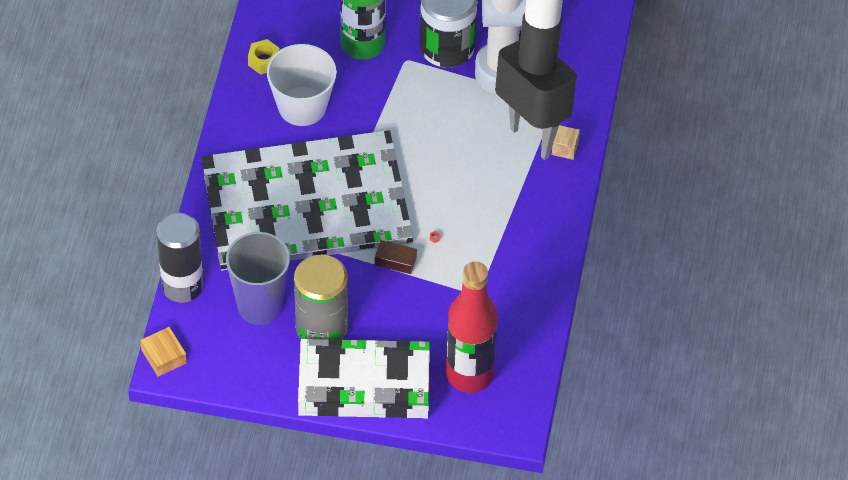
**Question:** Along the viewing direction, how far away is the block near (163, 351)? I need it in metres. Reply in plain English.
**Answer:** Close to 4.12 m.

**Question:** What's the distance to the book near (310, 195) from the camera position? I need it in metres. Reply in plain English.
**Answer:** I'd estimate 4.27 m.

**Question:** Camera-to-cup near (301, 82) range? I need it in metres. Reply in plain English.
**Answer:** Around 4.37 m.

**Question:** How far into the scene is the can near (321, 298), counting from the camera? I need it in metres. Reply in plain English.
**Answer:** I'd estimate 4.05 m.

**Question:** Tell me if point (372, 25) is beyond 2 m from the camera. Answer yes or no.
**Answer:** yes

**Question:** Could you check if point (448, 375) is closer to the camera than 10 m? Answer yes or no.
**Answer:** yes

